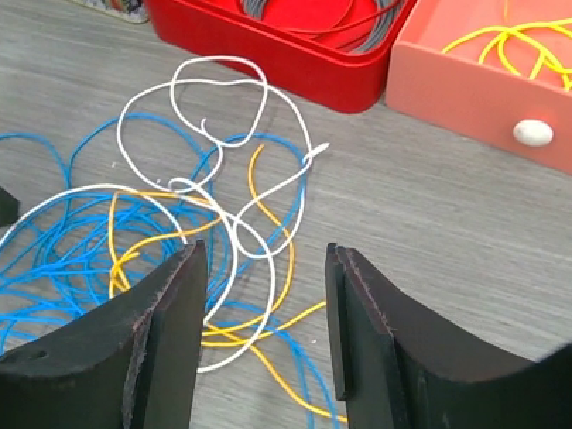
How much extra distance from the camera does the surface at x=116, y=2 have compared with the surface at x=387, y=319 in cm?
Estimated 30.5 cm.

What's the depth to the surface at x=300, y=162 in cm?
36.1 cm or so.

Determine whether the surface at x=298, y=129 or the surface at x=480, y=366 is closer to the camera.
Closer: the surface at x=480, y=366

distance camera the surface at x=232, y=7
Give it in cm.
Roughly 41.3 cm.

depth from camera for the surface at x=92, y=414
Give it in cm.
Estimated at 6.1 cm.

How far is the surface at x=387, y=319 located from the surface at x=92, y=414 in cm?
Close to 5.1 cm.

In the actual world, the surface at x=298, y=129 is how far from the surface at x=300, y=162 in cm?
That's roughly 2.6 cm.

